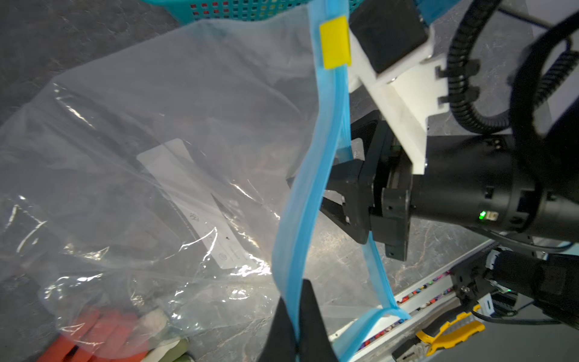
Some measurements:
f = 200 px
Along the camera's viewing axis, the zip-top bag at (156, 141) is 26.0 centimetres out.
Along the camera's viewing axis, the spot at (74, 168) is 24.2 centimetres out.
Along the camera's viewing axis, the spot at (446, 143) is 13.1 centimetres out.
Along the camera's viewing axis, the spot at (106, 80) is 24.9 centimetres out.
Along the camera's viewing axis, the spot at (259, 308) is 29.0 centimetres out.
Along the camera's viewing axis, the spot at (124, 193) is 25.3 centimetres out.
